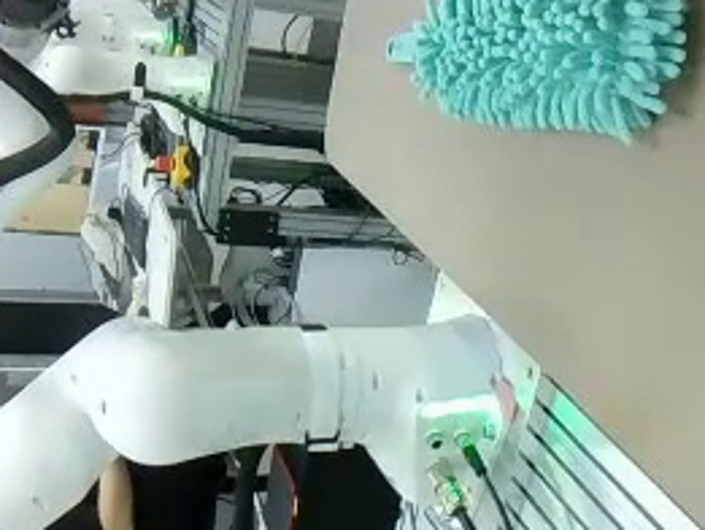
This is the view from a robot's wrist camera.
What depth does the camera see the spot at [298, 98] at?
Answer:
Roughly 2.357 m from the viewpoint.
What depth does the camera see the spot at [528, 369] at?
Answer:
Roughly 0.884 m from the viewpoint.
What depth does the camera see the spot at [619, 388] at?
Answer:
Roughly 0.538 m from the viewpoint.
